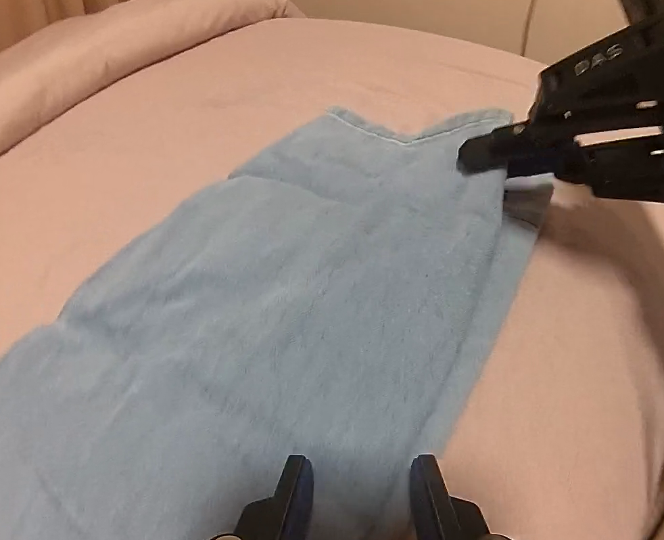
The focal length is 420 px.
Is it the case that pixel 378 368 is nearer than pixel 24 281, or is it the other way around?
pixel 378 368

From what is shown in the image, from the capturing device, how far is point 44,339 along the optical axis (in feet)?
0.510

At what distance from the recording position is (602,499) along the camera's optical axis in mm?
104

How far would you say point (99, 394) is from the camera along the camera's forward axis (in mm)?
134

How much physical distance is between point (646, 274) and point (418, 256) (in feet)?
0.436

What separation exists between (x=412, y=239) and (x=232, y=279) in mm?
77

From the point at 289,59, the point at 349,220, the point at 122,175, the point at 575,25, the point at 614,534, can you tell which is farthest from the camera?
the point at 575,25

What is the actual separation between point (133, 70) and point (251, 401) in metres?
0.545

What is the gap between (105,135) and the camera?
0.329 meters

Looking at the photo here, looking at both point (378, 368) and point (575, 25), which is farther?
point (575, 25)

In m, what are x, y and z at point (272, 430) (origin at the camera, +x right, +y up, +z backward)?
(-0.019, -0.049, -0.123)

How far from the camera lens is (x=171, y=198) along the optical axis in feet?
0.748

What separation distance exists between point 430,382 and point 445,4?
2.744ft

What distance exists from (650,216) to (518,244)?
129 millimetres

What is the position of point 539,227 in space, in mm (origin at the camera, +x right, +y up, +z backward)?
(105, 26, -199)

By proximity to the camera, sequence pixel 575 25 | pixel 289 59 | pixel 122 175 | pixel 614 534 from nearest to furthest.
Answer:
pixel 614 534
pixel 122 175
pixel 289 59
pixel 575 25

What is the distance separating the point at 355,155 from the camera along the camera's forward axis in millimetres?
237

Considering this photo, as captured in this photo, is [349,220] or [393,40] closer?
[349,220]

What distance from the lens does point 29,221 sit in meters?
0.245

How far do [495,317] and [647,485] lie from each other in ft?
0.297

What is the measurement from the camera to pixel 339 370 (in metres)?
0.138

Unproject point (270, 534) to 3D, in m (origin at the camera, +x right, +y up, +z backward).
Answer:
(-0.014, -0.053, -0.073)

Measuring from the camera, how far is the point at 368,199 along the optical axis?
0.669 ft
